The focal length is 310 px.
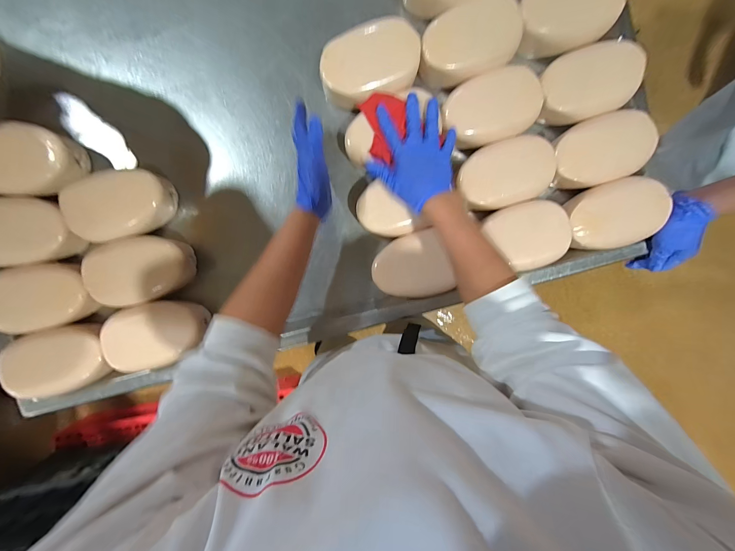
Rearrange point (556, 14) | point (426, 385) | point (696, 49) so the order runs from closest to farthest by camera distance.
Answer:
1. point (426, 385)
2. point (556, 14)
3. point (696, 49)

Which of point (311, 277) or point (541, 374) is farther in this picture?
point (311, 277)

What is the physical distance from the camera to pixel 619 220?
1.547ft

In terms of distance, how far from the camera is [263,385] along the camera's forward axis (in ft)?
1.10

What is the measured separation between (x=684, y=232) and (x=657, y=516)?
0.50 m

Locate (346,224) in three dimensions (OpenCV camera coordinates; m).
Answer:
(-0.036, -0.088, 0.535)

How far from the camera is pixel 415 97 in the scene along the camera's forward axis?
1.468 feet

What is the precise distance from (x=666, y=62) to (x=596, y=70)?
4.381 feet

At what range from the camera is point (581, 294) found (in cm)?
131.2

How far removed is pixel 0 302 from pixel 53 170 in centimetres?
20.8

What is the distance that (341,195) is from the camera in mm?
534

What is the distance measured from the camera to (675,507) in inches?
6.36

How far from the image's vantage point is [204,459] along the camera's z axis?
22.1 centimetres

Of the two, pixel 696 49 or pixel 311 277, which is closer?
pixel 311 277

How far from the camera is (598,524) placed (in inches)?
5.93

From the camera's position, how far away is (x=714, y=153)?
66.5 cm

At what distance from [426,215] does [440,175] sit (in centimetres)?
7.9

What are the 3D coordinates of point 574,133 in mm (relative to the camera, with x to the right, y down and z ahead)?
(341, -234, 512)

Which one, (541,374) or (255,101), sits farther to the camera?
(255,101)

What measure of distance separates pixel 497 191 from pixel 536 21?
262mm

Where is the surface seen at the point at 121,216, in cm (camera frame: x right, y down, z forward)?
(-38.2, -9.2, 48.2)

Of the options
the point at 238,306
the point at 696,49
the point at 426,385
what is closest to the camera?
the point at 426,385

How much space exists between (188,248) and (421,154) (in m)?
0.40
